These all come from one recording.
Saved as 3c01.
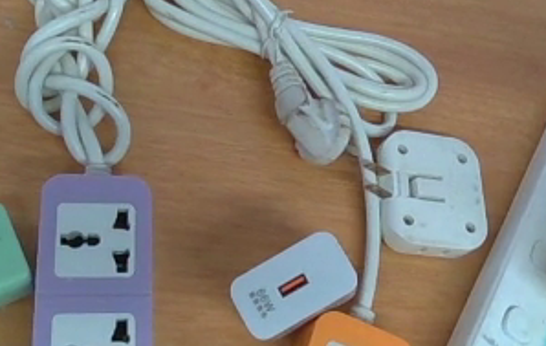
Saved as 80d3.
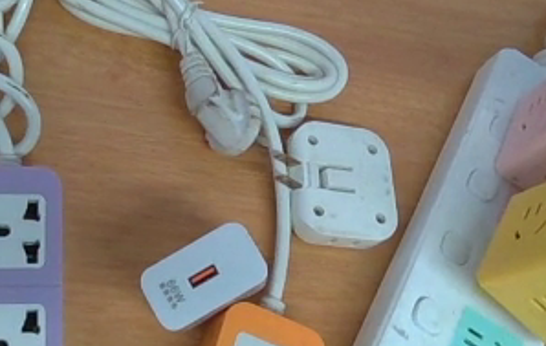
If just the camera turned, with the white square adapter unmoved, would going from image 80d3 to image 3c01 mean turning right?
no
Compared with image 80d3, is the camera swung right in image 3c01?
no
